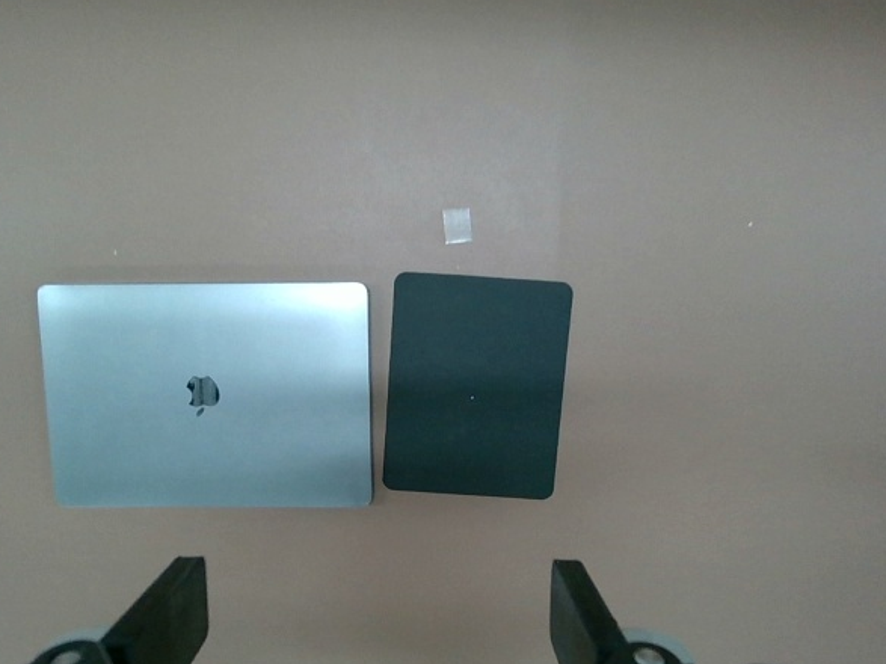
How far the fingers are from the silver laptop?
About 41.6 cm.

